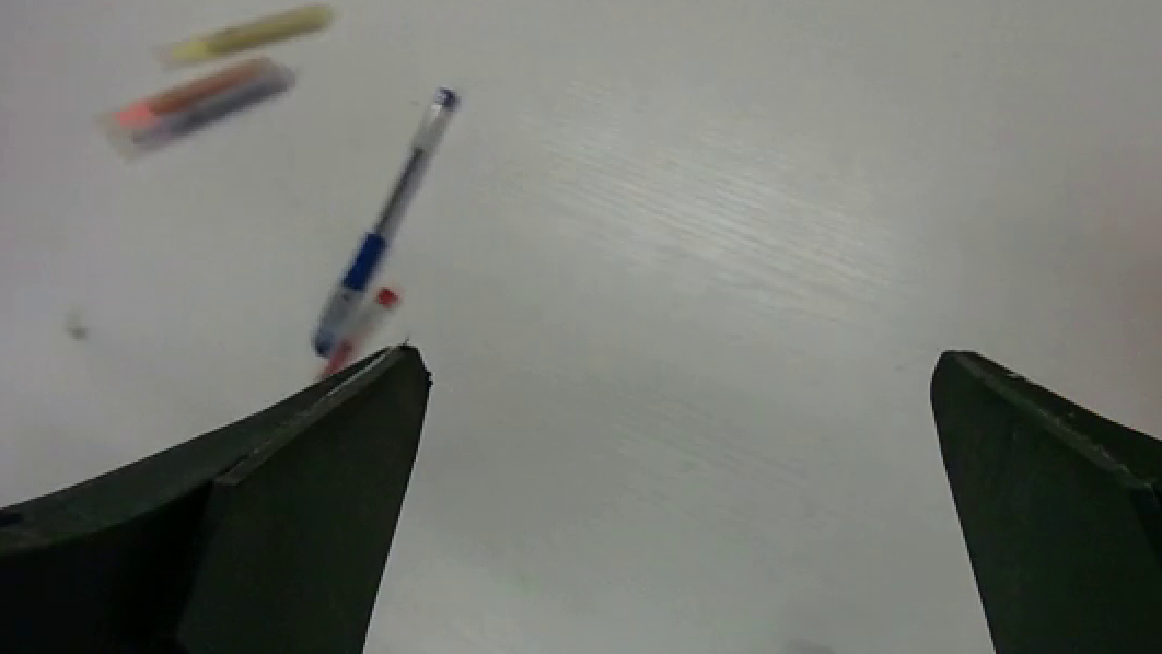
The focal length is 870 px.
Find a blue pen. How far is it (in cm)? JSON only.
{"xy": [346, 296], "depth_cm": 42.8}
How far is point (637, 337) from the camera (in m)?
0.38
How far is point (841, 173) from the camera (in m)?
0.38
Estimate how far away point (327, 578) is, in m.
0.11
